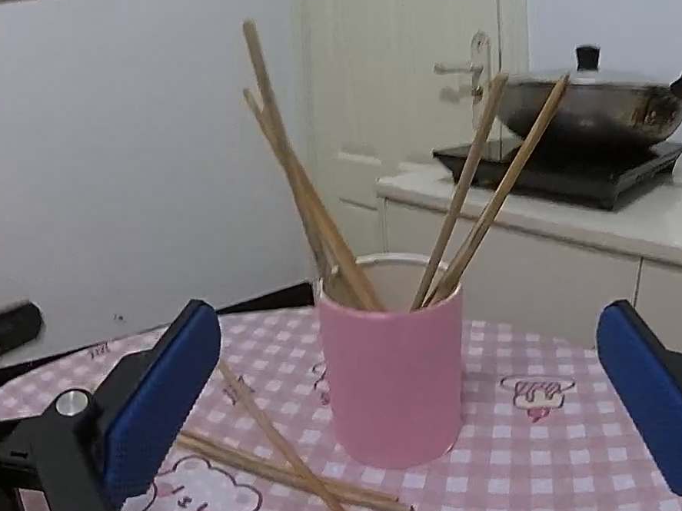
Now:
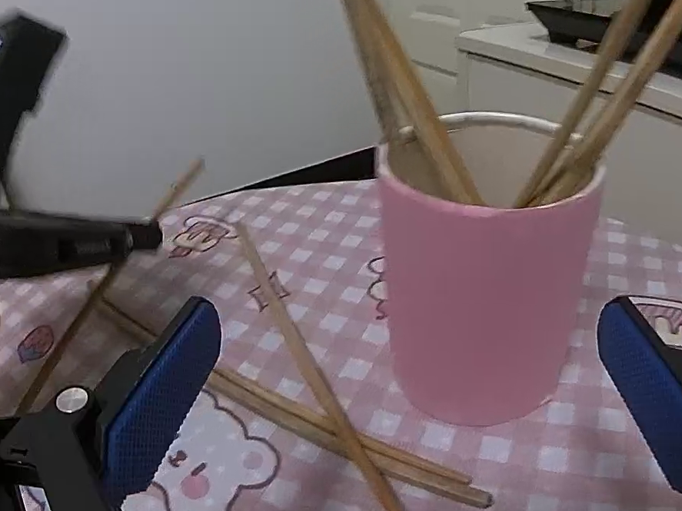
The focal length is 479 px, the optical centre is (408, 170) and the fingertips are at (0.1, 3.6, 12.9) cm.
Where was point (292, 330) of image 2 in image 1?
[260, 414]
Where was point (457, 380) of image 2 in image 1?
[382, 432]
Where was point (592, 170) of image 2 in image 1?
[455, 286]
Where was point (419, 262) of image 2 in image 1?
[349, 356]
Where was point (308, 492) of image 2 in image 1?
out of view
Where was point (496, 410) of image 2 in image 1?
[413, 457]
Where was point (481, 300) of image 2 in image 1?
[390, 373]
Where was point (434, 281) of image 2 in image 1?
[359, 363]
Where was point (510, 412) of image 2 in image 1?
[423, 457]
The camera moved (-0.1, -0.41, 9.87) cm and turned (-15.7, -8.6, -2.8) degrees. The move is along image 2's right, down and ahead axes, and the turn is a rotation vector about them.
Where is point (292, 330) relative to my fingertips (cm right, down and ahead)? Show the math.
Match in image 1: (260, 414)
Lens distortion: too large to triangulate
Depth by eye ≈ 22.1 cm
Right of the camera ≈ -5.7 cm
Down from the camera ≈ 7.8 cm
Offset = (right, down, depth) - fingertips = (-5.7, 7.8, 22.1) - (0.1, 3.6, 12.9) = (-5.8, 4.2, 9.2) cm
If I closed now, would that point be between the fingertips? no
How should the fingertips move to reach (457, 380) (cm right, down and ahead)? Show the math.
Match in image 1: (382, 432)
Lens distortion: too large to triangulate
Depth by eye ≈ 16.8 cm
Right of the camera ≈ 1.9 cm
Down from the camera ≈ 7.9 cm
Offset = (right, down, depth) - fingertips = (1.9, 7.9, 16.8) - (0.1, 3.6, 12.9) = (1.8, 4.3, 3.9) cm
If I closed now, would that point be between the fingertips? no
